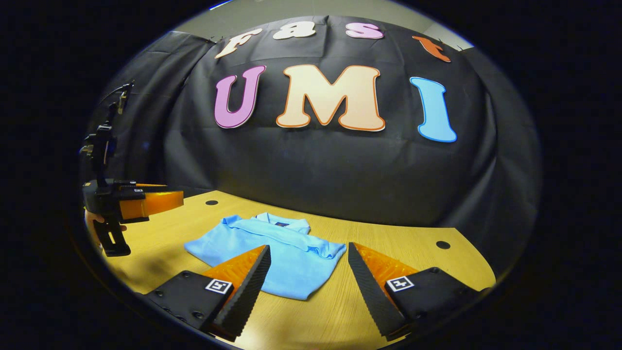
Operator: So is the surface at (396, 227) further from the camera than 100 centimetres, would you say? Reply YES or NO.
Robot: NO
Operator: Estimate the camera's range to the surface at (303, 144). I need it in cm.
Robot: 51.1 centimetres
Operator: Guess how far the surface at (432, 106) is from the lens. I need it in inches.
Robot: 14.8 inches
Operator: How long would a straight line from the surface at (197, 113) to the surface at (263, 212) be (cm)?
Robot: 65.5 centimetres
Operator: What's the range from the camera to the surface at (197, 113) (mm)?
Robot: 566 millimetres
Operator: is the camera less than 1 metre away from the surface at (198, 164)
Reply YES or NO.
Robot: YES
